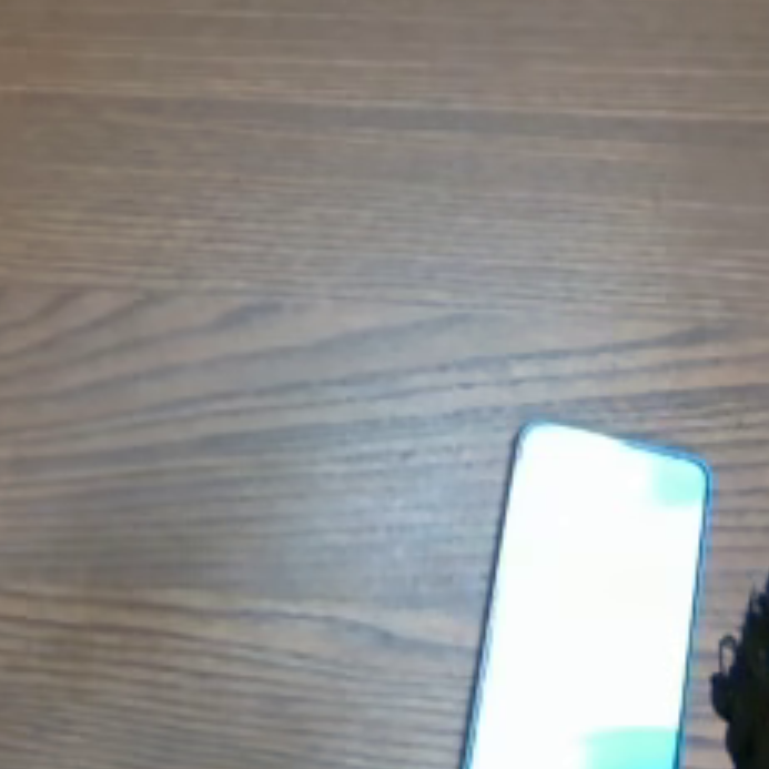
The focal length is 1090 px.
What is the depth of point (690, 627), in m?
0.405
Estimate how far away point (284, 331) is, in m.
0.449
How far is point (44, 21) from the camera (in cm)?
49.5
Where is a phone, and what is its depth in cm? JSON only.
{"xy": [584, 670], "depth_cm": 40.1}
